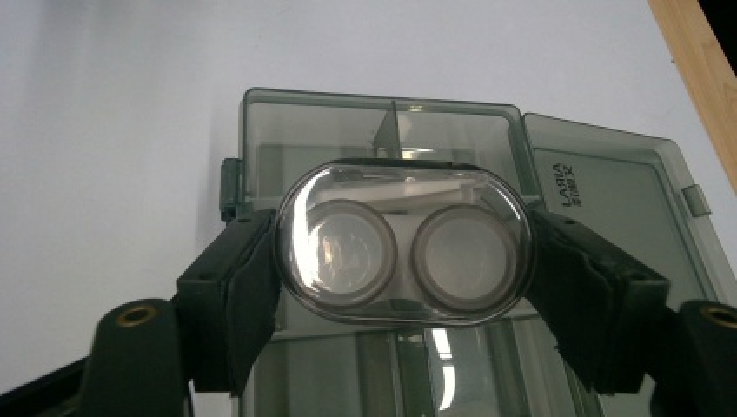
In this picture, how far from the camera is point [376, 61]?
roughly 23.0 centimeters
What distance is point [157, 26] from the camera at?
roughly 20.4 centimeters
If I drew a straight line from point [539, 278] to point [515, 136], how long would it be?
roughly 11.7 centimeters
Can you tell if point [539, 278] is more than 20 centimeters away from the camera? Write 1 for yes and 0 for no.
0
